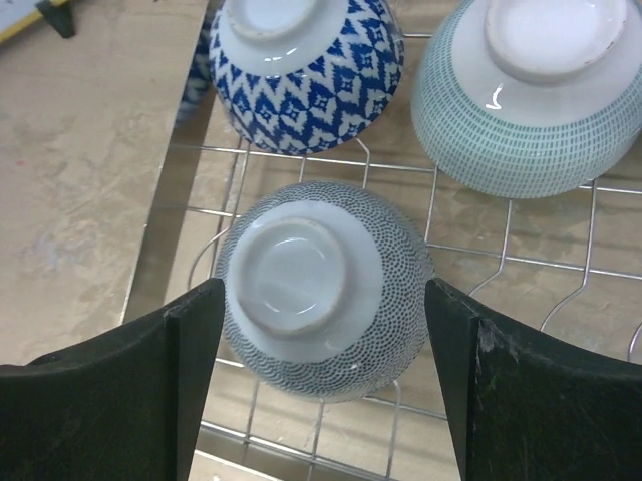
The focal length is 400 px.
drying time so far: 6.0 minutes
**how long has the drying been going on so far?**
it's been going for 6.0 minutes.

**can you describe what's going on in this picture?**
three patterned bowls are upside down on a wire rack, one blue and white, one pale green and one speckled grey. the rack is on a beige, stone-looking surface. two black gripper fingers reach in from the bottom, on either side of the grey bowl.

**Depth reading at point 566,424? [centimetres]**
6.2 cm

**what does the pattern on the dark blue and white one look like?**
it has a zigzag, diamond-like pattern in dark blue on white.

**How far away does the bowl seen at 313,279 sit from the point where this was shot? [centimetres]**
15.8 cm

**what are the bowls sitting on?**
they're sitting on a metal wire rack.

